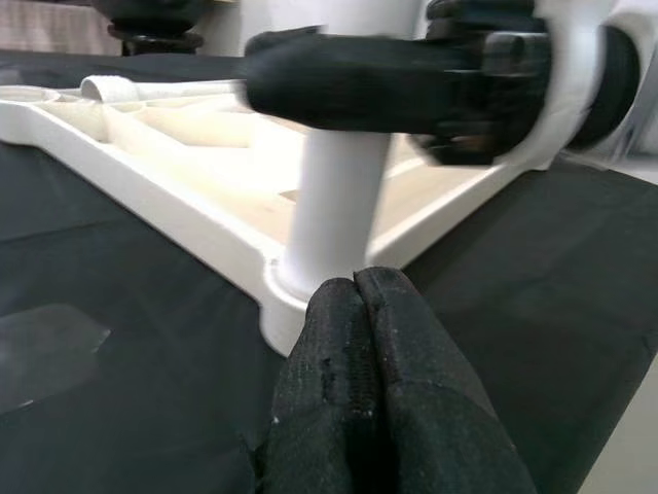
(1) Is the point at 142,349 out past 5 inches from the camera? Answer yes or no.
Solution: Yes
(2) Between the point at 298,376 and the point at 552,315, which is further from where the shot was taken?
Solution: The point at 552,315
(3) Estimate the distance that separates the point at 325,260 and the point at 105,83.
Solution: 12.5 inches
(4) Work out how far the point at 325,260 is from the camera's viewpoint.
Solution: 6.4 inches
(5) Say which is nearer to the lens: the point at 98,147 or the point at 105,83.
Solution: The point at 98,147
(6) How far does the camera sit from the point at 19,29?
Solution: 45.4 inches
